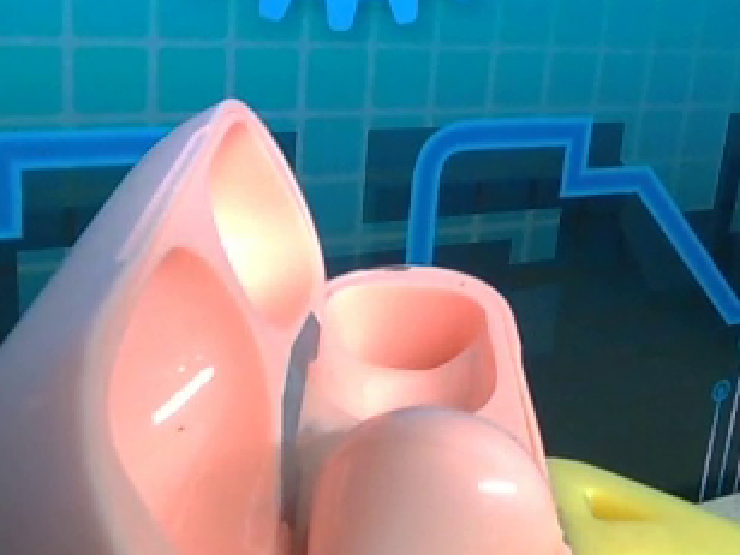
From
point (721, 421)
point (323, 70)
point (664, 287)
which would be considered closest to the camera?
point (323, 70)

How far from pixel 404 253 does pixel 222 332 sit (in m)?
0.46

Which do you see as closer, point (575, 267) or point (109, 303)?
point (109, 303)

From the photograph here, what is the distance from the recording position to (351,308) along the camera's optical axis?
0.10 meters

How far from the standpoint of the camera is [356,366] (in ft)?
0.31

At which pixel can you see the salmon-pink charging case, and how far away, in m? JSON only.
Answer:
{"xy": [114, 484], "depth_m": 0.053}

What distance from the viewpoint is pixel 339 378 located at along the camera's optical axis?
9.0cm

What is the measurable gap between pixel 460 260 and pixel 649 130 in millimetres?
149

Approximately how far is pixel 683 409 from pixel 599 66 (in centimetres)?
27.7

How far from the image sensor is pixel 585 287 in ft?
1.96

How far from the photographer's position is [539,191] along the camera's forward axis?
553mm

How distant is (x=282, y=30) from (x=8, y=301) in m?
0.18

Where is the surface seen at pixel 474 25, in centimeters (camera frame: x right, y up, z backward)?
(5.7, 13.7, -49.4)

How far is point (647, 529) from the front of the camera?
7.6cm

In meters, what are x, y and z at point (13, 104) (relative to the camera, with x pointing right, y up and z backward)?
(-0.157, 0.076, -0.410)

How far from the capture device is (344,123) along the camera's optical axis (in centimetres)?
48.2

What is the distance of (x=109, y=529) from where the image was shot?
0.172ft

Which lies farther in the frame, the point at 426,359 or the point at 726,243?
the point at 726,243
